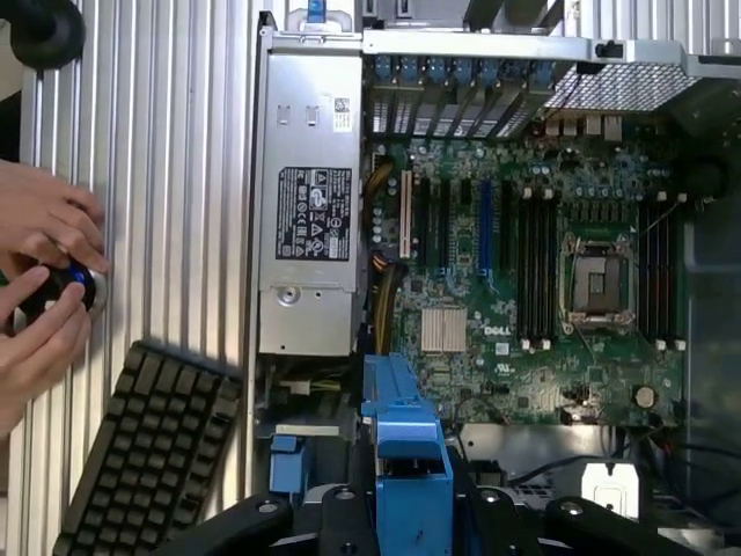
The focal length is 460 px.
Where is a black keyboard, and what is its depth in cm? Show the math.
Pixel: (170, 411)
Edge pixels: (94, 445), (209, 489)
Size in pixels = sqrt((209 - 94)^2 + (489 - 445)^2) = 123 px
Actual size ≈ 12.0 cm
Depth = focal length * actual size / size in pixels = 460 * 12.0 / 123 = 44.9 cm
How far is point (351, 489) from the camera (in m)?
0.10
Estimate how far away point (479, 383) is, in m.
0.46
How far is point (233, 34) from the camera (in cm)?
48.4
